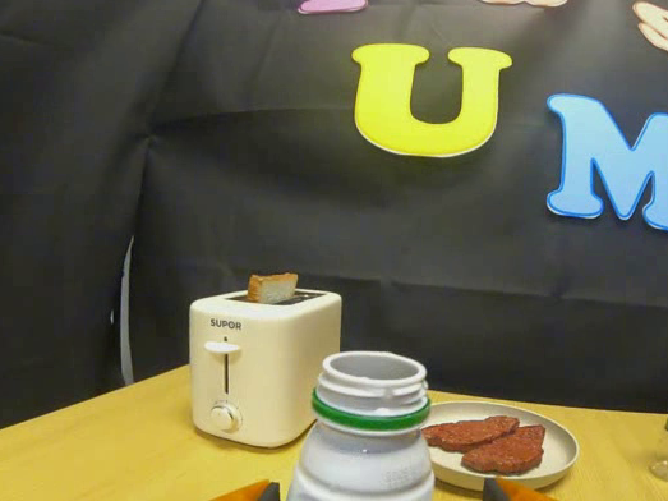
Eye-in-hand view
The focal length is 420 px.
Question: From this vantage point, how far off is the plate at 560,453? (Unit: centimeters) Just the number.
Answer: 34.6

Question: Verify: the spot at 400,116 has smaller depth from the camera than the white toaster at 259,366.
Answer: nope

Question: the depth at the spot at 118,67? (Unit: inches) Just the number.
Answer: 29.8

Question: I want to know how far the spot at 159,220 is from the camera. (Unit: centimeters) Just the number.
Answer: 86.7

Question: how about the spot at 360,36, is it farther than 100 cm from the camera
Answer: nope

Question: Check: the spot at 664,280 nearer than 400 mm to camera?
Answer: nope

